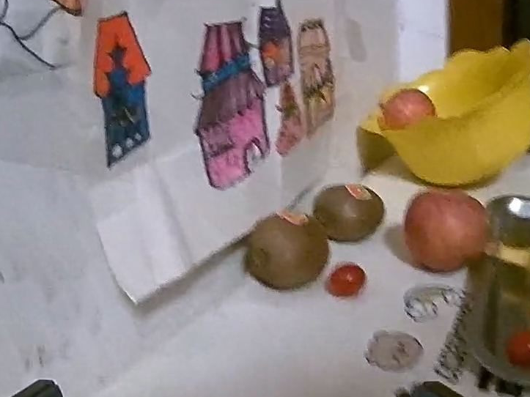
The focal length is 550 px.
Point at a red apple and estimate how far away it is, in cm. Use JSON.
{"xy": [445, 231], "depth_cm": 37.8}
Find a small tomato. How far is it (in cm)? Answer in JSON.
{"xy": [344, 278], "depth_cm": 37.3}
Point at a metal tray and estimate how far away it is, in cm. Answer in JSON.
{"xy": [526, 214], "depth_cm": 48.6}
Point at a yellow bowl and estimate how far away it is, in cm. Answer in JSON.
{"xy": [467, 133], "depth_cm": 48.9}
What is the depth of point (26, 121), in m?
0.232
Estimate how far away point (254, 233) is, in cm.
38.7
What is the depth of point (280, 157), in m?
0.416
